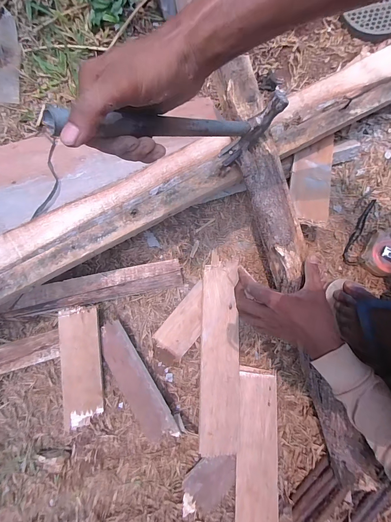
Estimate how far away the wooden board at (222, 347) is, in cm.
51.8
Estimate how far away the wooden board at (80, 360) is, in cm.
52.5
